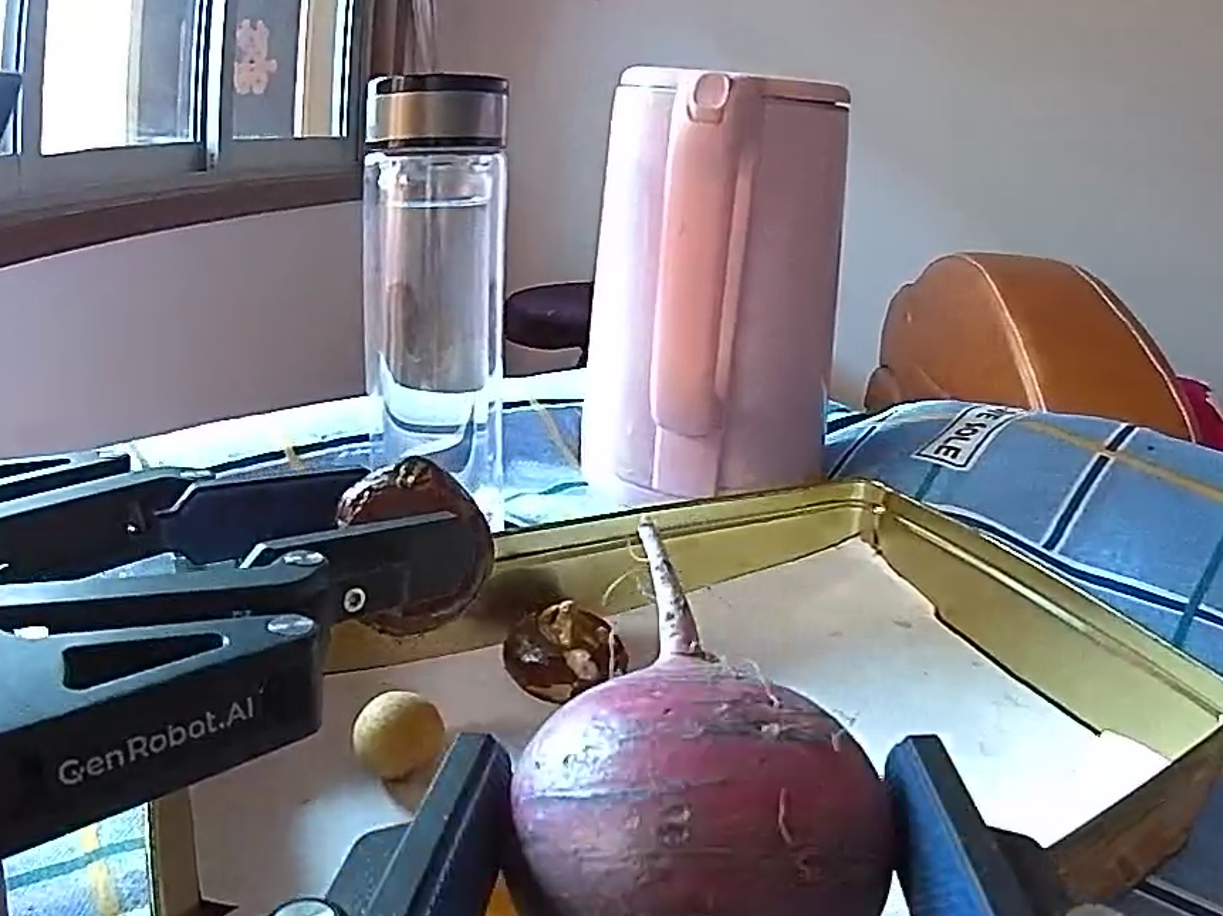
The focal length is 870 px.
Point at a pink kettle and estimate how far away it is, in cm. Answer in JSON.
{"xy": [725, 181], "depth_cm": 33.3}
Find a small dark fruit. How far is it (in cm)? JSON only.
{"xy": [558, 649], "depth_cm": 27.6}
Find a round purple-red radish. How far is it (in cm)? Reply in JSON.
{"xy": [700, 861], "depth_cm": 9.2}
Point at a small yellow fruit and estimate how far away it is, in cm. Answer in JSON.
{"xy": [401, 732], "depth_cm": 23.1}
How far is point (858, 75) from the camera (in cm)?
217.1
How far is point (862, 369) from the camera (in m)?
2.51
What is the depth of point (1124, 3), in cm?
193.8
